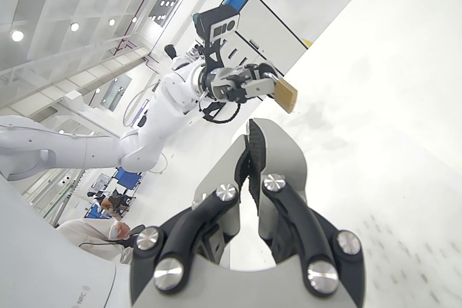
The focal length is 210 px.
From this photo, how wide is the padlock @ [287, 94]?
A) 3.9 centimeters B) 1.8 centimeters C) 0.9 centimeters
A)
